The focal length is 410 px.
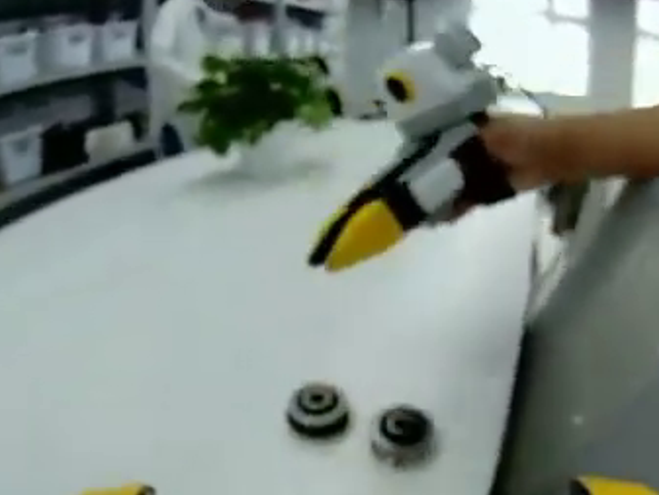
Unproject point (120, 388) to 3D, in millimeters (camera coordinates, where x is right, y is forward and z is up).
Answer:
(-186, 316, -118)

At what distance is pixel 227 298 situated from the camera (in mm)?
449

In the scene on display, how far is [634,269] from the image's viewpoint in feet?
0.82

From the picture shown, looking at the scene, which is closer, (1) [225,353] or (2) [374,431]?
(2) [374,431]

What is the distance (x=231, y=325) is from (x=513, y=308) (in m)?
0.29

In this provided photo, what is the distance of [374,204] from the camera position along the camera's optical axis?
249 mm

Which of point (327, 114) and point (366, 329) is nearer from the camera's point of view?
point (366, 329)

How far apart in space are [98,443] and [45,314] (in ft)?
0.91

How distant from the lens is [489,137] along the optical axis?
0.28 m

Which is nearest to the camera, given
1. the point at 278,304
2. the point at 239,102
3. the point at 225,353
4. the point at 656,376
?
the point at 656,376

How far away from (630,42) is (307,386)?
5157mm

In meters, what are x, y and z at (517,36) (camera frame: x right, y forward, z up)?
(2.079, 3.982, 2.492)

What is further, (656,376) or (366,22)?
(366,22)

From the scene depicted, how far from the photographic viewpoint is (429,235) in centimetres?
57.8

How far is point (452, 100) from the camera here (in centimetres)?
25.4

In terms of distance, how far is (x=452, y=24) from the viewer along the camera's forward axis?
25.2 centimetres

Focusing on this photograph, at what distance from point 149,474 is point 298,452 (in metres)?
0.11

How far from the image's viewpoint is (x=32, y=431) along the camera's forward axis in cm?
26.4

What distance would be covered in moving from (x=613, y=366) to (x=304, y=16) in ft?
13.46

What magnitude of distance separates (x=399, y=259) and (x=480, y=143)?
270 millimetres

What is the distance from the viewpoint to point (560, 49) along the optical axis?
3.79 m

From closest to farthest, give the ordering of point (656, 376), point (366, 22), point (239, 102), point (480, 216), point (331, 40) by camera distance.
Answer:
point (656, 376)
point (480, 216)
point (239, 102)
point (331, 40)
point (366, 22)

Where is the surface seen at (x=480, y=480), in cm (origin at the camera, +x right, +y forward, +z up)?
(9.3, 21.7, -14.4)
